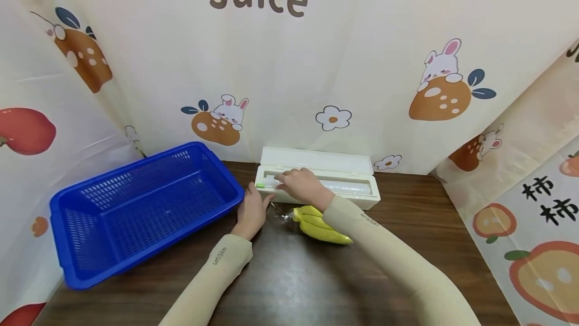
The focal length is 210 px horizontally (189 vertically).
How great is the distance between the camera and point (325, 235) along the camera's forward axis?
0.53 m

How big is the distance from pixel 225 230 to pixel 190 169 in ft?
0.81

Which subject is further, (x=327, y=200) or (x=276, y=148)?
(x=276, y=148)

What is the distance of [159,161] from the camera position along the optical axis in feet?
1.86

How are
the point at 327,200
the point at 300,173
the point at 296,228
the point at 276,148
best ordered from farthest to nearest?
1. the point at 276,148
2. the point at 296,228
3. the point at 300,173
4. the point at 327,200

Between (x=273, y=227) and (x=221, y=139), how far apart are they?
30.4 cm

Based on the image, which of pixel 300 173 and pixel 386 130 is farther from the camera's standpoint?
pixel 386 130

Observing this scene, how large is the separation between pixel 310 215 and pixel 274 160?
0.20 m

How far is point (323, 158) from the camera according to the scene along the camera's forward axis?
642 mm

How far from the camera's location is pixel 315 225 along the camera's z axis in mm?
538

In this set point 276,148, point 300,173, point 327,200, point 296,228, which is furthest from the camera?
point 276,148

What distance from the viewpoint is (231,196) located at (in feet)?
1.76

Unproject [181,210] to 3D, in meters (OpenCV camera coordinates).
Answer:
(-0.291, 0.140, 0.566)

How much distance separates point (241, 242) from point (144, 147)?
0.50 metres

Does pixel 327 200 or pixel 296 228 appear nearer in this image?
pixel 327 200

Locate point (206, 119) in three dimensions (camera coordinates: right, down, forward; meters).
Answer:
(-0.214, -0.127, 0.543)

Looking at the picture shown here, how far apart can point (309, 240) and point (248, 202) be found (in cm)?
19.6

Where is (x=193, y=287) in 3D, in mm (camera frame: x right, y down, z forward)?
(-164, 234, 357)

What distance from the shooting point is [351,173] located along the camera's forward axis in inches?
24.29

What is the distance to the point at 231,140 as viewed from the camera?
1.934 ft

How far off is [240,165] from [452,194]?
0.75 m

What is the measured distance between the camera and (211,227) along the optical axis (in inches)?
20.65

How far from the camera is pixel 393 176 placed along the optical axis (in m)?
0.75
